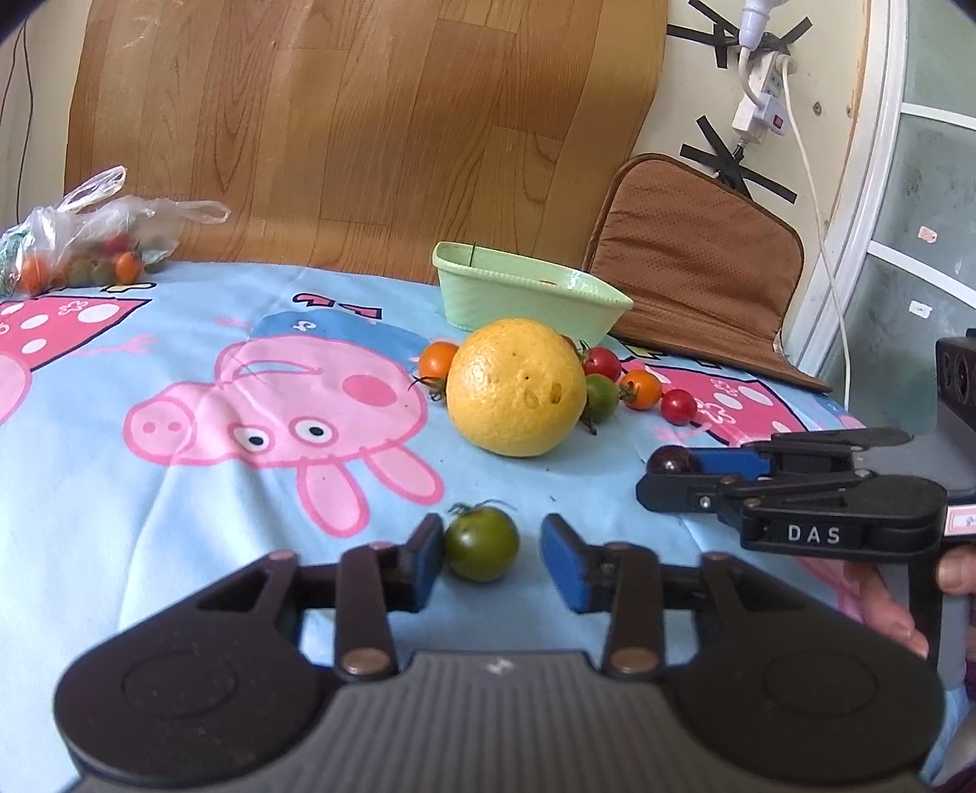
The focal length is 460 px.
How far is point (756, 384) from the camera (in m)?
0.453
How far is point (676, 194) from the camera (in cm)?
51.9
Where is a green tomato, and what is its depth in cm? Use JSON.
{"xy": [482, 535], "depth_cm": 14.5}
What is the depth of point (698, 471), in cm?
22.5
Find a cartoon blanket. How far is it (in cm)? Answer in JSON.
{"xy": [201, 419], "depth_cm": 18.7}
